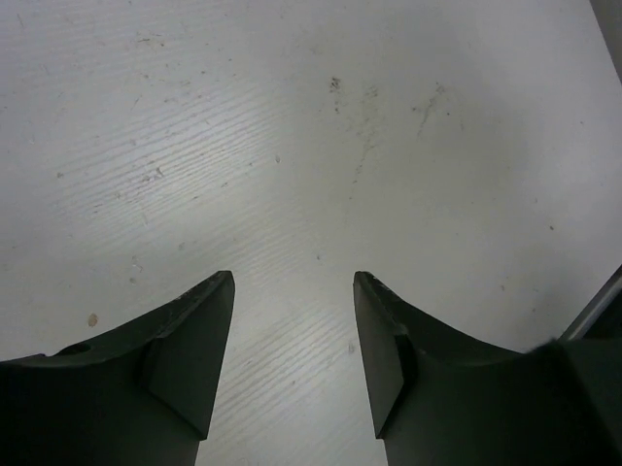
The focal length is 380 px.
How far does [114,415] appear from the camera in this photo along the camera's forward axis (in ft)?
0.201

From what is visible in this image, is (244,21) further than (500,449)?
Yes

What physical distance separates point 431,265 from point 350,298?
73mm

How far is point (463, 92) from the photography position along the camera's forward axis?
0.306 metres

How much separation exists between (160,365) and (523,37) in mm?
422

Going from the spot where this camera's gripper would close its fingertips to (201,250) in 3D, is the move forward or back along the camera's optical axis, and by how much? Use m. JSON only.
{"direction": "forward", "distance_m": 0.052}

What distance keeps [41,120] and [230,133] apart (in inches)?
3.56

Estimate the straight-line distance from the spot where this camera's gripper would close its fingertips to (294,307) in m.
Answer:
0.077

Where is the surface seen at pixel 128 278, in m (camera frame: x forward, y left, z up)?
(0.184, 0.086, -0.019)

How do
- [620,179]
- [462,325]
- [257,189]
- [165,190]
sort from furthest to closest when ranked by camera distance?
[620,179] > [462,325] > [257,189] > [165,190]

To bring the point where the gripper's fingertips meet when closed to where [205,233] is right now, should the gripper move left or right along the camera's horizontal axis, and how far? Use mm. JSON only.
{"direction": "left", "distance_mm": 48}

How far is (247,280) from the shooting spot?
211 mm

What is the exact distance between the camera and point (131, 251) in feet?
0.610

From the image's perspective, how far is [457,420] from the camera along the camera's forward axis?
0.057 m

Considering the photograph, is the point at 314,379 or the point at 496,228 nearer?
the point at 314,379

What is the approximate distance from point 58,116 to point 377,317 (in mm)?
174

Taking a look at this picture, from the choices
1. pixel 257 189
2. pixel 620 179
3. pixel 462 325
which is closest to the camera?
pixel 257 189

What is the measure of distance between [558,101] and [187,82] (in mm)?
356

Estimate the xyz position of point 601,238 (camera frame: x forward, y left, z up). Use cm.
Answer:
(37.7, -29.9, 0.0)

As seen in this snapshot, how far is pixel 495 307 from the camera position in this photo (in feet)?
0.976

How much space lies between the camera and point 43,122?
0.573 feet

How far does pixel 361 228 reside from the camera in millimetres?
248

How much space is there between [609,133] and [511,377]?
19.40 inches

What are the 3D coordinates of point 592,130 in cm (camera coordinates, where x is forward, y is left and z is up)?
(39.1, -30.1, 11.3)

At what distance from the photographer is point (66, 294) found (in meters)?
0.172

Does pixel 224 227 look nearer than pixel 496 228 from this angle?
Yes

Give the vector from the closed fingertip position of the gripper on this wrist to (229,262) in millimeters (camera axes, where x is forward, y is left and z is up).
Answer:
(58, 36, 3)
